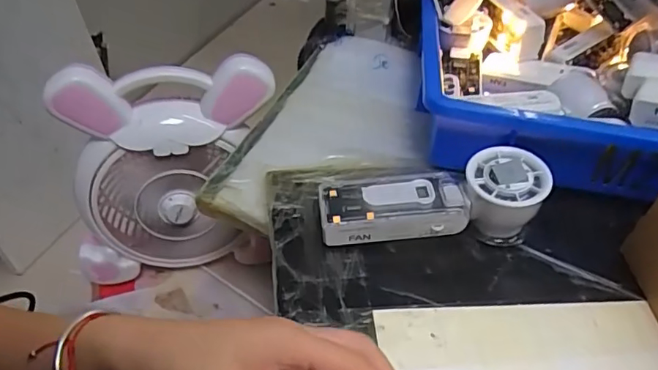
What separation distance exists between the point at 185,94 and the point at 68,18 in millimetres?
917

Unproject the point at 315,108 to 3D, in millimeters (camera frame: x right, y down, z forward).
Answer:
(-15, -80, 543)

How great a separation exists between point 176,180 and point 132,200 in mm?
56

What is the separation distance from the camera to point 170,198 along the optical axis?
0.572 meters

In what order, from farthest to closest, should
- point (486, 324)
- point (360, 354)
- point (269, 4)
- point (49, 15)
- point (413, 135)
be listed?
point (269, 4) → point (49, 15) → point (413, 135) → point (486, 324) → point (360, 354)

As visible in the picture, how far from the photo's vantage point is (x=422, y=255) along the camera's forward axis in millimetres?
398

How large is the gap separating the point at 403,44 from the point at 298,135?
8.73 inches

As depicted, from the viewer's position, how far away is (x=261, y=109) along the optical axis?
565 millimetres

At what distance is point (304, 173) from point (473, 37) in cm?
25.3

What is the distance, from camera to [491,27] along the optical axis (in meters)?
0.579

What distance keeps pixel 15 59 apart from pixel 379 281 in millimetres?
1192

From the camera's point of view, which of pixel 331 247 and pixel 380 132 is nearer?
pixel 331 247

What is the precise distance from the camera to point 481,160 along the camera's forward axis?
0.396 metres

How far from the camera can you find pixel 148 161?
0.547 m

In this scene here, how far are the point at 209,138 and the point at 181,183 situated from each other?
63 millimetres

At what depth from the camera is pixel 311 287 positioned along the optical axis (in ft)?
1.208

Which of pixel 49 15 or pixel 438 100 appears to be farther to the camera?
pixel 49 15

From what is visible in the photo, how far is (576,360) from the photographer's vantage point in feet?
1.130

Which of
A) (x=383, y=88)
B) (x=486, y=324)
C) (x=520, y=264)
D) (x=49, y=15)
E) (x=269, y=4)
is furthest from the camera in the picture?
(x=269, y=4)

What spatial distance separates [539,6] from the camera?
57.9cm

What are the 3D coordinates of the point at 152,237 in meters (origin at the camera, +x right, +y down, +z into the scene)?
(-0.216, 0.063, 0.631)

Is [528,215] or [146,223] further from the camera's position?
[146,223]

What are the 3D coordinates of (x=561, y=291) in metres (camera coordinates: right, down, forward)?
(0.167, 0.076, 0.383)
